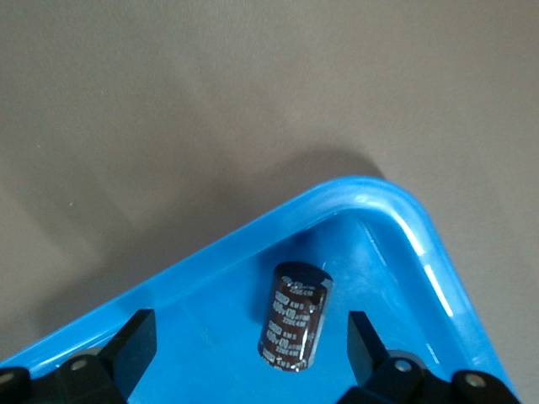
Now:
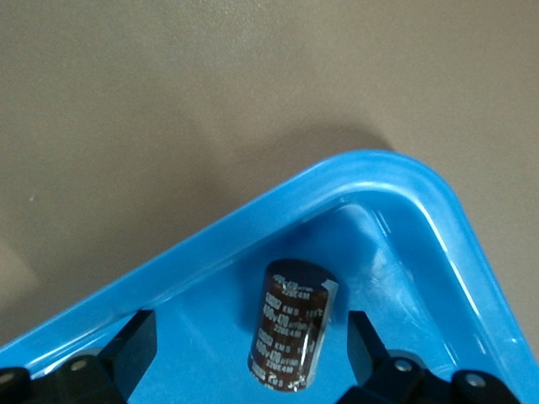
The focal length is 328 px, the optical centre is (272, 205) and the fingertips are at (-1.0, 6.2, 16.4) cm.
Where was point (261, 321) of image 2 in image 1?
[271, 314]
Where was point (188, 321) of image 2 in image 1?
[205, 314]
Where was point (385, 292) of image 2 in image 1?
[372, 289]
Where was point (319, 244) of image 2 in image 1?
[318, 249]
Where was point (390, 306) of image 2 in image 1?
[376, 302]
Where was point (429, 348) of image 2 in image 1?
[410, 337]
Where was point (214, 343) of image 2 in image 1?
[228, 333]
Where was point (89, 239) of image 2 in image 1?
[120, 239]
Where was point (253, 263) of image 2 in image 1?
[262, 265]
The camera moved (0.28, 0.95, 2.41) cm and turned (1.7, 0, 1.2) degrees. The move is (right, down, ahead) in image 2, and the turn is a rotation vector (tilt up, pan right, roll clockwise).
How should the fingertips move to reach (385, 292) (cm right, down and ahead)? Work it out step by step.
Match in image 1: (372, 289)
Lens distortion: small
Corrected for the turn = (372, 289) rotated by (-1.7, 0, -1.2) degrees = (375, 297)
Shift in x = 375 - 385 = -10 px
Pixels from centre = 375 - 272 = 103 px
Depth = (focal length * move right - pixels from centre * move ahead) / shift = (328 * 0.28 - 103 * 2.41) / (-10) = (91.84 - 248.23) / (-10) = -156.39 / (-10) = 15.6 cm
Right of the camera = (x - centre x) * depth / focal length = (385 - 272) * 15.6 / 328 = 5.4 cm
Down from the camera = (y - centre y) * depth / focal length = (292 - 205) * 15.6 / 328 = 4.1 cm
Offset = (right, down, depth) - fingertips = (5.4, 4.1, 15.6) - (-1.0, 6.2, 16.4) = (6.4, -2.1, -0.8) cm
Between the fingers? no
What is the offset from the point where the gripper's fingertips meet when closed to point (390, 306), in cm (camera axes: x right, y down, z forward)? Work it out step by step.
Match in image 1: (376, 302)
Lens distortion: small
Corrected for the turn = (376, 302) rotated by (-1.7, 0, -1.2) degrees = (379, 310)
Shift in x = 379 - 390 = -11 px
Pixels from centre = 379 - 272 = 107 px
Depth = (focal length * move right - pixels from centre * move ahead) / shift = (328 * 0.28 - 107 * 2.41) / (-11) = (91.84 - 257.87) / (-11) = -166.03 / (-11) = 15.1 cm
Right of the camera = (x - centre x) * depth / focal length = (390 - 272) * 15.1 / 328 = 5.4 cm
Down from the camera = (y - centre y) * depth / focal length = (306 - 205) * 15.1 / 328 = 4.6 cm
Offset = (right, down, depth) - fingertips = (5.4, 4.6, 15.1) - (-1.0, 6.2, 16.4) = (6.4, -1.6, -1.3) cm
Between the fingers? no
